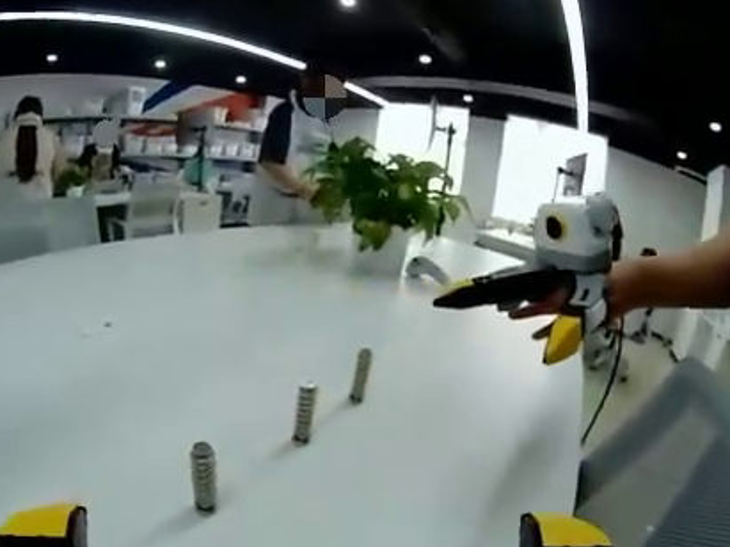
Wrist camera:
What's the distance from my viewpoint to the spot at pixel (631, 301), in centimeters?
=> 32.8 centimeters
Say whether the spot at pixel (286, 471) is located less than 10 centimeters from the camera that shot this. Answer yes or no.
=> No
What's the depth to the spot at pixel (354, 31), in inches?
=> 158.9 inches
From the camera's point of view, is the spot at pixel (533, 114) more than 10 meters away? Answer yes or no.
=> No
